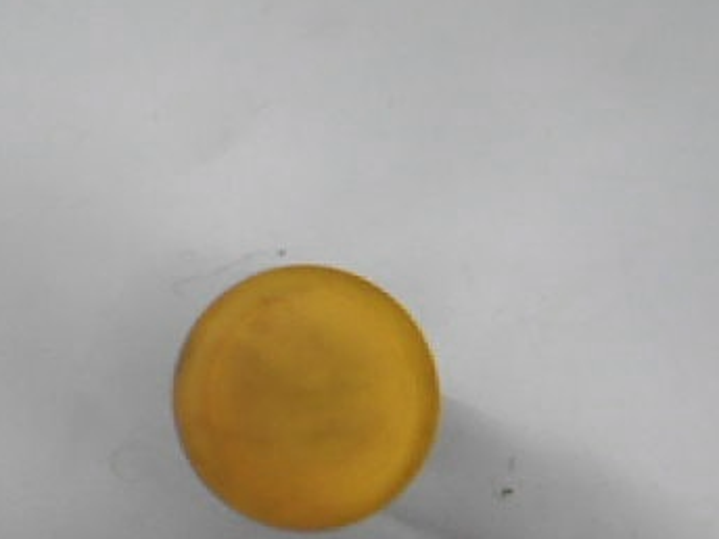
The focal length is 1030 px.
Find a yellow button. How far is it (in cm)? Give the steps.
Location: (306, 381)
Endpoints: (188, 338), (425, 457)
Apparent size = sqrt((425 - 188)**2 + (457 - 338)**2) = 265 px
Physical size ~ 3.8 cm
Distance = focal length * physical size / apparent size = 1030 * 3.8 / 265 = 14.8 cm
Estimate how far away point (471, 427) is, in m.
0.228
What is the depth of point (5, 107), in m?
0.214
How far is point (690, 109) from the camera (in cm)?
23.9
